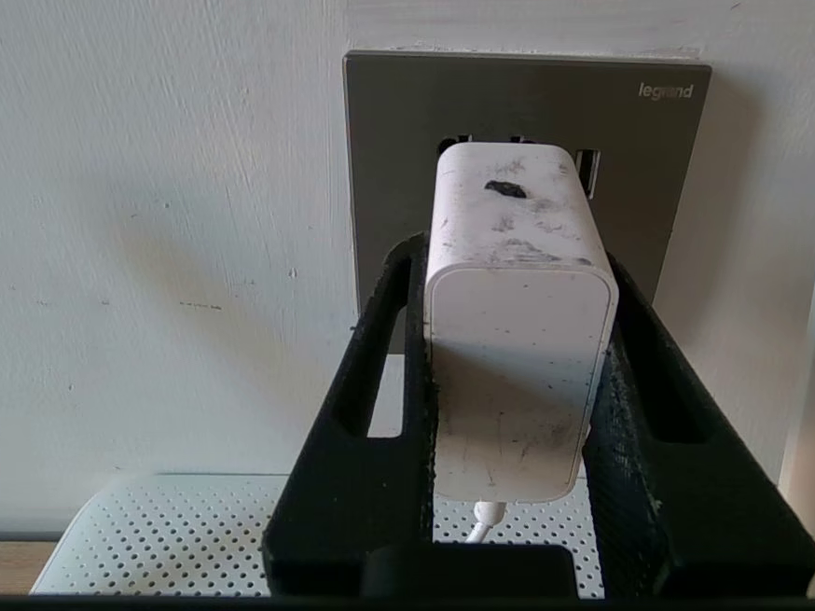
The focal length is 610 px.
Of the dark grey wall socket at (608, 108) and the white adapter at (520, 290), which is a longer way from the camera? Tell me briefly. the dark grey wall socket
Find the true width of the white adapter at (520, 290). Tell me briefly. Somewhere near 29 millimetres.
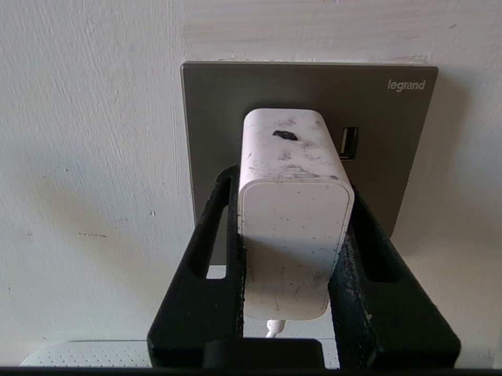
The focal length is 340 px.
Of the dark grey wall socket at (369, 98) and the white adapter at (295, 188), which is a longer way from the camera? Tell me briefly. the dark grey wall socket
